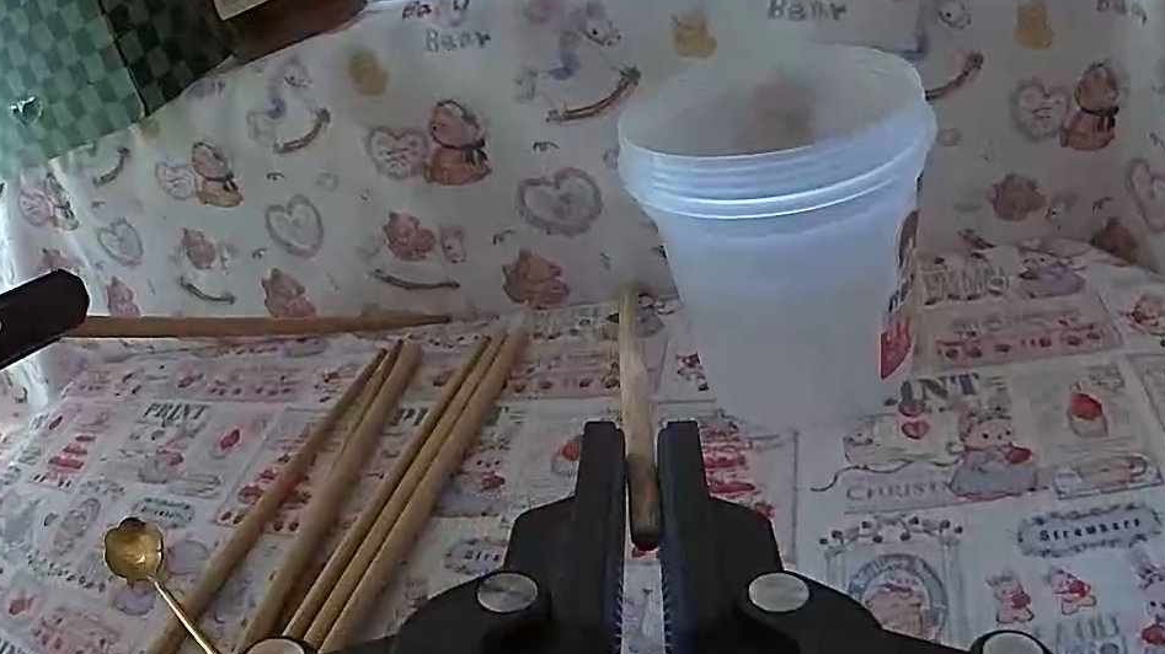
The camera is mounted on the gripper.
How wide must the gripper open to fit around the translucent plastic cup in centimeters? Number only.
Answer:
7.6
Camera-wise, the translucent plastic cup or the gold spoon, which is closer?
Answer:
translucent plastic cup
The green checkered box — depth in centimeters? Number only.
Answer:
25.6
